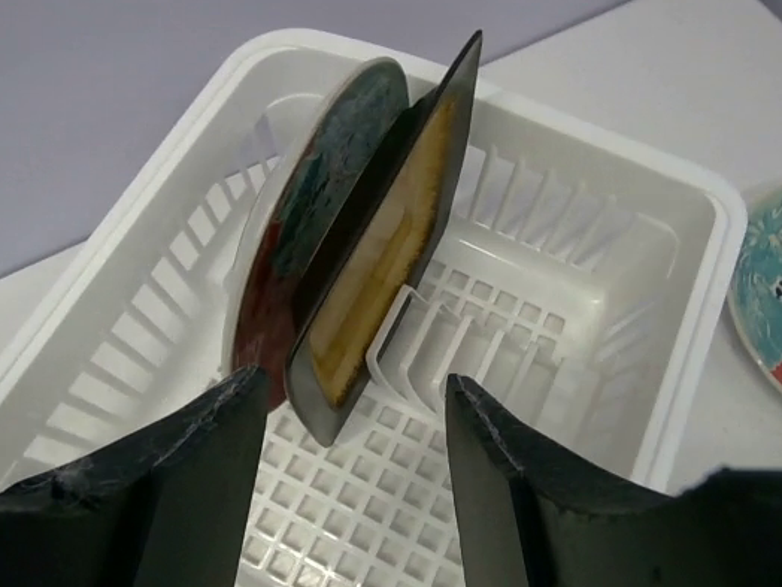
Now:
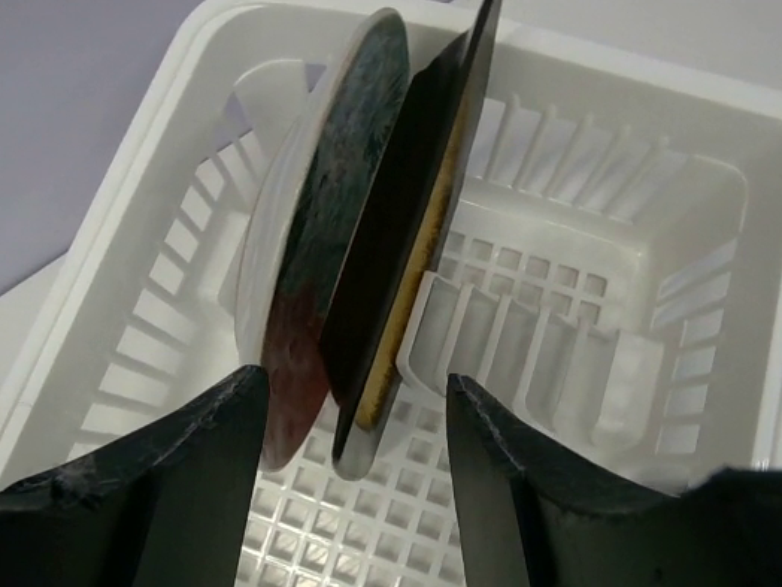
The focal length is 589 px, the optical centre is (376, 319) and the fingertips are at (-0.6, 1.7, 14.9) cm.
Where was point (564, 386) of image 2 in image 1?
[509, 399]
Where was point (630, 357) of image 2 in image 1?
[570, 383]
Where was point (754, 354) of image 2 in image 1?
[655, 374]
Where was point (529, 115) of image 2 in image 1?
[504, 165]
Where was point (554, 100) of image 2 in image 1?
[524, 154]
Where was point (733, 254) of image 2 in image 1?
[659, 299]
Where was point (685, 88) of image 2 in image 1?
[627, 155]
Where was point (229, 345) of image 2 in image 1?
[212, 350]
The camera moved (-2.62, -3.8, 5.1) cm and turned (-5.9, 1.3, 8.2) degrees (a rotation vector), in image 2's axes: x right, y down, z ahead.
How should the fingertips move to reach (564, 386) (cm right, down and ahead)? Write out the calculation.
Match in image 1: (509, 399)
Lens distortion: small
With the camera's turn undone = (509, 399) rotated by (5.9, -1.3, -8.2) degrees = (500, 319)
Disparity in y = 319 - 386 = -67 px
Pixels from centre = 319 - 319 = 0 px
Depth = (focal length × move down - pixels from centre × move ahead) / disparity = (589 × (-3.8) - 0 × 5.1) / (-67) = (-2238.2 - 0) / (-67) = -2238.2 / (-67) = 33.4 cm
Right of the camera = (x - centre x) × depth / focal length = (564 - 376) × 33.4 / 589 = 10.7 cm
Down from the camera = (y - centre y) × depth / focal length = (386 - 319) × 33.4 / 589 = 3.8 cm
Offset = (right, down, depth) - fingertips = (10.7, 3.8, 33.4) - (-0.6, 1.7, 14.9) = (11.3, 2.1, 18.5) cm
Is that point where the fingertips would close? no
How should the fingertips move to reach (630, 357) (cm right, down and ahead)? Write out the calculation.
Match in image 1: (570, 383)
Lens distortion: small
With the camera's turn undone = (570, 383) rotated by (5.9, -1.3, -8.2) degrees = (557, 295)
Disparity in x = 557 - 630 = -73 px
Pixels from centre = 557 - 376 = 181 px
Depth = (focal length × move right - pixels from centre × move ahead) / disparity = (589 × (-2.62) - 181 × 5.1) / (-73) = (-1543.18 - 923.1) / (-73) = -2466.28 / (-73) = 33.8 cm
Right of the camera ≈ 14.7 cm
Down from the camera ≈ 2.2 cm
Offset = (right, down, depth) - fingertips = (14.7, 2.2, 33.8) - (-0.6, 1.7, 14.9) = (15.3, 0.5, 18.9) cm
Is that point where the fingertips would close? no
